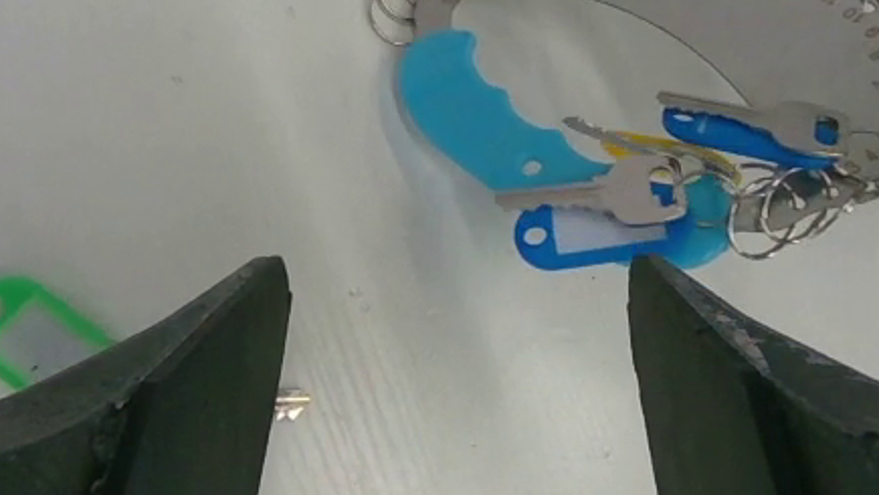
In the unaltered camera image, is the silver key located at (x=619, y=192) to the right or left of the gripper?
A: right B: left
=> A
Which direction would be a mistaken instruction for sliding from the silver key located at (x=619, y=192) over to the blue-tagged key located at (x=793, y=132) in this image, right or left?
A: left B: right
=> A
If the blue-tagged key located at (x=793, y=132) were pushed directly away from the centre of the photo, which way would it move in the image, right or left?
A: right B: left
=> A
